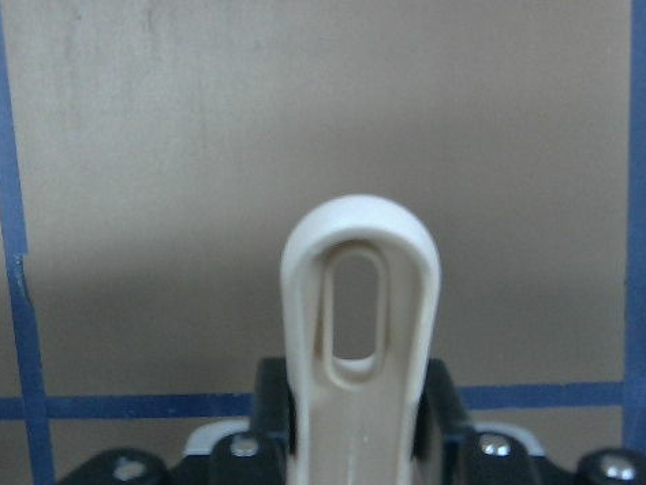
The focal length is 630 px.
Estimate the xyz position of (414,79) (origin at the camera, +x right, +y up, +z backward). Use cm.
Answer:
(3.4, 6.1, -23.9)

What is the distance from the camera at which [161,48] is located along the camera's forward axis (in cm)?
24.2

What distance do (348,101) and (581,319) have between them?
12.4 centimetres

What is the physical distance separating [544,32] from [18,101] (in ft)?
0.67

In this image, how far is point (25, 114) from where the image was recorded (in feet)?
0.81

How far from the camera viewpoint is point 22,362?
25.8 cm

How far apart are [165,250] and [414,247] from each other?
144 millimetres

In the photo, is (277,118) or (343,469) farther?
(277,118)

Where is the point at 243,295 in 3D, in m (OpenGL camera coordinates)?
(-0.032, -0.021, -0.250)

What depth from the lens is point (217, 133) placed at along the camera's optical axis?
0.24m

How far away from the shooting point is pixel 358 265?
24.5 cm

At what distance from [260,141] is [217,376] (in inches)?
3.79

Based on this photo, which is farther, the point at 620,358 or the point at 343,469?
the point at 620,358

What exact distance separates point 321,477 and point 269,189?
0.389ft

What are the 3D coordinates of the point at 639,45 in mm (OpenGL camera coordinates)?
(116, 72, -235)

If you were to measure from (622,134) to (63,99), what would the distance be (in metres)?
0.21

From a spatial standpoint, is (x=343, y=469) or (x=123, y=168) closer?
(x=343, y=469)

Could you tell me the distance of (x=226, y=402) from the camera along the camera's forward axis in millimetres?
257

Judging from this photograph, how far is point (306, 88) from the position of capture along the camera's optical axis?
241 millimetres

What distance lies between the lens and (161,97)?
0.24 meters

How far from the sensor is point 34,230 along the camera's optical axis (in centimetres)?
25.2
